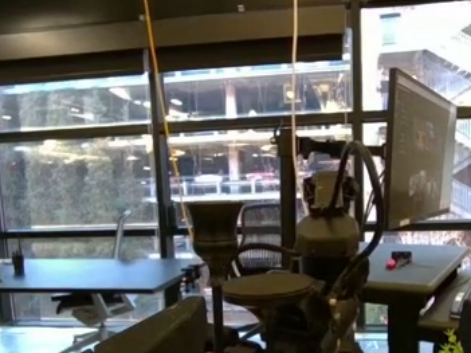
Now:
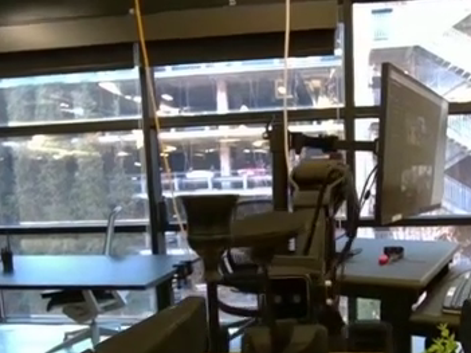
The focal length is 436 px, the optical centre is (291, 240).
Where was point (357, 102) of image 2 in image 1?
[365, 107]
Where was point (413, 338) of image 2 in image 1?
[421, 344]
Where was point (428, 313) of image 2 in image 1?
[436, 318]
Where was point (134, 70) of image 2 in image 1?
[144, 76]
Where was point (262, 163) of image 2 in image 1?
[270, 167]
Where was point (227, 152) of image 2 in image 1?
[236, 156]
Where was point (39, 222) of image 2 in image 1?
[50, 225]
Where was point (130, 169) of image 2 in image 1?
[140, 174]
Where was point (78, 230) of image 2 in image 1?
[88, 233]
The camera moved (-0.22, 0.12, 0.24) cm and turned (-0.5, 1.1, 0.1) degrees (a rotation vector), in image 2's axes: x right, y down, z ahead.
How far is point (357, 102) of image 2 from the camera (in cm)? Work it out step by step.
Match in image 1: (365, 107)
Lens distortion: small
With the camera's turn undone = (365, 107) rotated by (0.5, -1.1, -0.1) degrees = (356, 103)
Shift in x = 356 - 357 = -1 px, too small to triangulate
Estimated depth ≈ 327.2 cm
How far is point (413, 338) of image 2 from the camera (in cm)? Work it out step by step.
Match in image 1: (421, 344)
Lens distortion: small
With the camera's turn undone = (421, 344) rotated by (0.5, -1.1, -0.1) degrees = (412, 339)
Shift in x = 412 - 413 = -1 px, too small to triangulate
Estimated depth ≈ 103.7 cm
